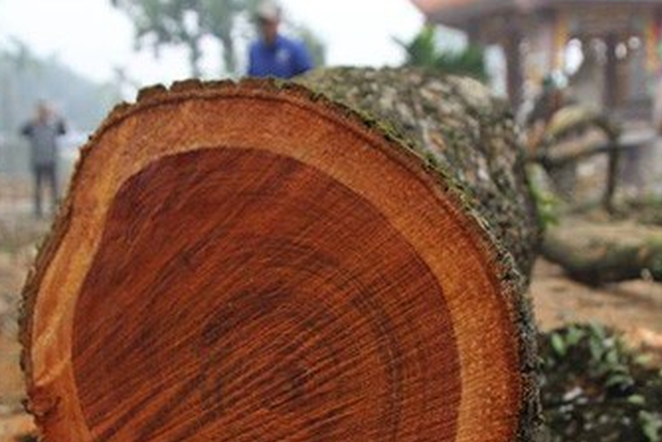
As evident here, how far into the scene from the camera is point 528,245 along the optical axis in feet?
6.68

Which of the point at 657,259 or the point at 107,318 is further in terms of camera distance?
the point at 657,259

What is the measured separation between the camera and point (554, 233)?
4.32 metres

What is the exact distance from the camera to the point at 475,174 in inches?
67.3

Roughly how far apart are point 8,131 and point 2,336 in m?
47.4

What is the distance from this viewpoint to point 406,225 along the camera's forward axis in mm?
1029

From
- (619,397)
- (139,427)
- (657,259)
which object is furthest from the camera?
(657,259)

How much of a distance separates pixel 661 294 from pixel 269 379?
339 centimetres

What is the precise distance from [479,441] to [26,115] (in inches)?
2639

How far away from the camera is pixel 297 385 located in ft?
3.53

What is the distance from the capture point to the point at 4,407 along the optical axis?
11.3 feet

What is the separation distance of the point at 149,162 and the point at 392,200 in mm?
335

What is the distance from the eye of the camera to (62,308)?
1259 mm

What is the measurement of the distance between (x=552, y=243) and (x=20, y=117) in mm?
61550

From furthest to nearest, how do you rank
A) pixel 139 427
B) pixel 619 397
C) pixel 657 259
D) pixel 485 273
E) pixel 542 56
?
pixel 542 56
pixel 657 259
pixel 619 397
pixel 139 427
pixel 485 273

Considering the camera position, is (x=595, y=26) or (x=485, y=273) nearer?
(x=485, y=273)

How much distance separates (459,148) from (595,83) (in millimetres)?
18957

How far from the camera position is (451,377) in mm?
1017

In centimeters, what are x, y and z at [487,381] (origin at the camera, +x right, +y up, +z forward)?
(18, -18, 101)

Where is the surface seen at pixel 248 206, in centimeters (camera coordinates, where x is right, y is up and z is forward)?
(-10, 2, 109)

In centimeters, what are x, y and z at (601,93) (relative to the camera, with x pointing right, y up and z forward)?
(599, 282, 1994)

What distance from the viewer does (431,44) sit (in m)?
8.12
